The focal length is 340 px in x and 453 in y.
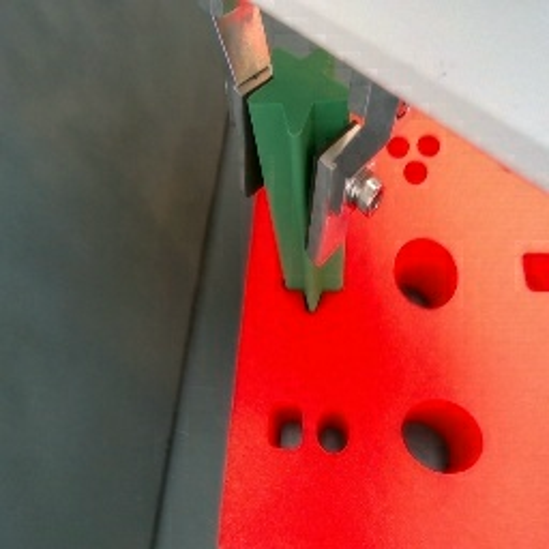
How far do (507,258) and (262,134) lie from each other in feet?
0.526

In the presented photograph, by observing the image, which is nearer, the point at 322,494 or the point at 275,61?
the point at 275,61

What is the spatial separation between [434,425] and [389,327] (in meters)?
0.051

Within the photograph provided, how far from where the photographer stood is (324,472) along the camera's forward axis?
0.169 metres

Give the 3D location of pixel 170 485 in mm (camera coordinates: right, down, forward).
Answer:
(-66, 106, 225)

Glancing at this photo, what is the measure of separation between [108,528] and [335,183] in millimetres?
199

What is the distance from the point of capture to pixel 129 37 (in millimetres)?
274

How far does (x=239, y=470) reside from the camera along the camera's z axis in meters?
0.176

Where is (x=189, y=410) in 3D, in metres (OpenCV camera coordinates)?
(-0.056, 0.072, 0.241)

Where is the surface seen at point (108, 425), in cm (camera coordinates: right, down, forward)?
(-10.0, 7.0, 20.8)

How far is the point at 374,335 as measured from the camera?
0.190 m

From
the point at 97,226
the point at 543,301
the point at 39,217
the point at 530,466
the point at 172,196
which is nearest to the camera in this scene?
the point at 530,466

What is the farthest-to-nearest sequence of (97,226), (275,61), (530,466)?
1. (97,226)
2. (530,466)
3. (275,61)

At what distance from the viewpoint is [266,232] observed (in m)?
0.224

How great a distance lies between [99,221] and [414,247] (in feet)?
0.686

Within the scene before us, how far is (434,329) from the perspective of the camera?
18.6 centimetres

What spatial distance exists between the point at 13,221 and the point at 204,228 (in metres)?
0.132

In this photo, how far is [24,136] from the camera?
0.210 metres

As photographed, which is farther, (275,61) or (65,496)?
(65,496)

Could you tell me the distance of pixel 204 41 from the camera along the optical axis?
329mm

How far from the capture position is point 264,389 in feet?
0.618

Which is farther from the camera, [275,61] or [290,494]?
[290,494]

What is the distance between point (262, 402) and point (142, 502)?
99mm
